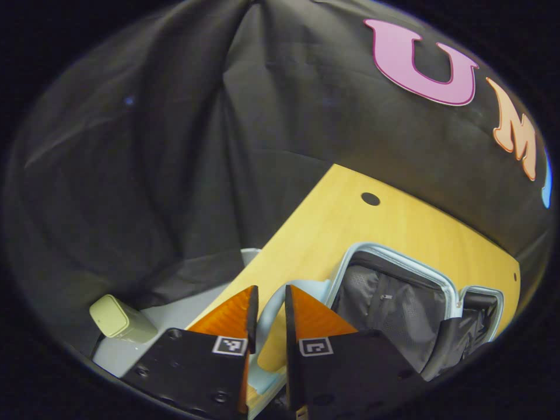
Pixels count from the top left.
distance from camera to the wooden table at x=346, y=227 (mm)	341
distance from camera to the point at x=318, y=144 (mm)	536
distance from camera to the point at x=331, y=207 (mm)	386
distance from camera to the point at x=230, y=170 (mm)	630
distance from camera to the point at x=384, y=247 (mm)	213
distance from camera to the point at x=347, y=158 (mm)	521
